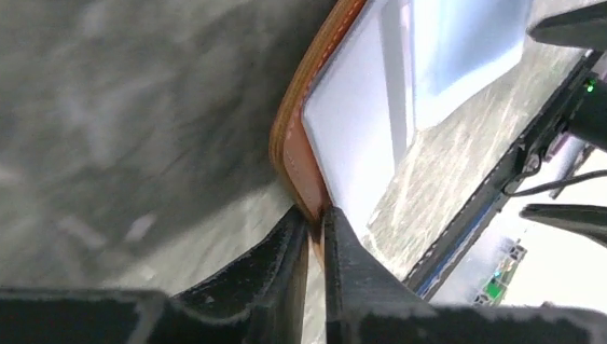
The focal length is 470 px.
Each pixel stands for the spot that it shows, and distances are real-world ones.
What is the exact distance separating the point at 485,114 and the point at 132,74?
248 mm

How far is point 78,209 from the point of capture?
0.11 meters

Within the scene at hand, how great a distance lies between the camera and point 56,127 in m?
0.09

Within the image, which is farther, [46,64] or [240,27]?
[240,27]

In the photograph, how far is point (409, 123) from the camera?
6.93 inches

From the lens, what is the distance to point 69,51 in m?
0.09

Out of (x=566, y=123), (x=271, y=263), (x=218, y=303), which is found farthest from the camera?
(x=566, y=123)

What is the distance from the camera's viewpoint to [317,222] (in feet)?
0.41

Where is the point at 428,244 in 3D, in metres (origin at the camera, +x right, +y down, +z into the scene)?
(0.098, 0.056, 0.358)

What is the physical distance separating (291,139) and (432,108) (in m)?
0.09

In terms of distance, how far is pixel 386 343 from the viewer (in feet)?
0.10

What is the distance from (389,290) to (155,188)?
0.07 metres

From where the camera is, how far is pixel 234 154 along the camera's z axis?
0.14 m

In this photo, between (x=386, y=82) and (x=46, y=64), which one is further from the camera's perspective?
(x=386, y=82)

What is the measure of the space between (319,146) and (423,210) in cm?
19.4

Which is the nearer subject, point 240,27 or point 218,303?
point 218,303

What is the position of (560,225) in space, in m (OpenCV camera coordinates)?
(0.098, 0.021, 0.170)

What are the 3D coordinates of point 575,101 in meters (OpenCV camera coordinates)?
(0.270, -0.069, 0.440)

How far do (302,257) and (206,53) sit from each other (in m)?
0.05

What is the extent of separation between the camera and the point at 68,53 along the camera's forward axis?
3.44 inches

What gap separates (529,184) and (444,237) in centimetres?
21.6

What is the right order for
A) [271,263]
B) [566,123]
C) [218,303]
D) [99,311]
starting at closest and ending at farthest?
[99,311] → [218,303] → [271,263] → [566,123]

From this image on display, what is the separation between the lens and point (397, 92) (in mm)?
153
